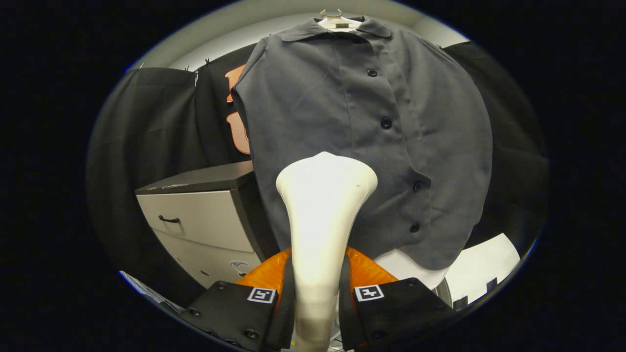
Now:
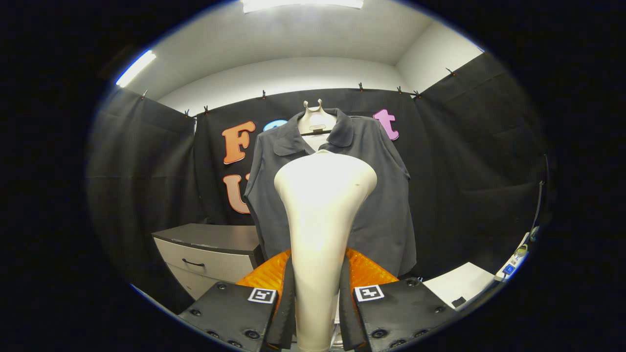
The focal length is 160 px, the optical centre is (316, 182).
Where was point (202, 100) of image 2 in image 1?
[203, 56]
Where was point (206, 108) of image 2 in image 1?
[208, 60]
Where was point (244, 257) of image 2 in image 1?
[225, 194]
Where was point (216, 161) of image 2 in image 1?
[219, 103]
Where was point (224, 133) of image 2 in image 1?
[227, 75]
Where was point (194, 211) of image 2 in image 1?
[195, 163]
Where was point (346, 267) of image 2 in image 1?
on the gripper
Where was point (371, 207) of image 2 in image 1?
[438, 107]
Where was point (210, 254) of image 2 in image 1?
[185, 199]
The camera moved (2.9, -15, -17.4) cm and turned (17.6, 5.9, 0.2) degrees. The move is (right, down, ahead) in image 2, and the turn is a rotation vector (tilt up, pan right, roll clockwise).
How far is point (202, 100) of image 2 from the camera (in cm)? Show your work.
Match in image 1: (203, 56)
Lens distortion: too large to triangulate
Depth by eye ≈ 129.7 cm
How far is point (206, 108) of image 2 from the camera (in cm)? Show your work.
Match in image 1: (208, 60)
Lens distortion: too large to triangulate
Depth by eye ≈ 104.2 cm
